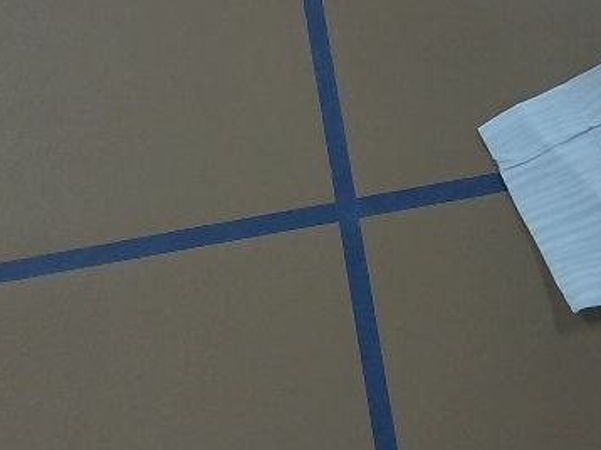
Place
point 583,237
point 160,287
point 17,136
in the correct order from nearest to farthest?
point 583,237
point 160,287
point 17,136

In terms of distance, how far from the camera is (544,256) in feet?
1.176

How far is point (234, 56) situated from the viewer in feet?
1.318

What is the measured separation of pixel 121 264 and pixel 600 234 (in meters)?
0.229

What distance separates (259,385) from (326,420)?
0.035 m

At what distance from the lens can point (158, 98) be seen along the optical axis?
40.4 cm

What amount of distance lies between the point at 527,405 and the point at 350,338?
0.280 feet

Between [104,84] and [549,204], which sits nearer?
[549,204]

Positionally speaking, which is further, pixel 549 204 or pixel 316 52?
pixel 316 52

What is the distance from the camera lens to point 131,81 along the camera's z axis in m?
0.408

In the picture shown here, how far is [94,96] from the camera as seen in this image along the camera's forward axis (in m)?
0.409

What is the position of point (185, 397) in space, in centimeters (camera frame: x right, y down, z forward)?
(-5.2, 7.9, 37.4)

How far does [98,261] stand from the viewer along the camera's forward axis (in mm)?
393

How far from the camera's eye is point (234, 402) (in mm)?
370

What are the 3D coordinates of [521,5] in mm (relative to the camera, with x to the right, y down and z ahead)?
(112, -111, 383)

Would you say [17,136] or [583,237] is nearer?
[583,237]

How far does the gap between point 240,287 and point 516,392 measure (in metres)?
0.136

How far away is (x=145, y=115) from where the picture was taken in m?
0.403

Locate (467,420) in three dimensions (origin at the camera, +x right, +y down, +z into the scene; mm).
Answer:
(75, 87, 353)

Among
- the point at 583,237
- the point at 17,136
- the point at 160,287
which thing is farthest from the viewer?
the point at 17,136

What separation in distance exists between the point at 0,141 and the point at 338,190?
0.578 feet

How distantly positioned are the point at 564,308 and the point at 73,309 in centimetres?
23.3

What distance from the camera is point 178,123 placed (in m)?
0.400
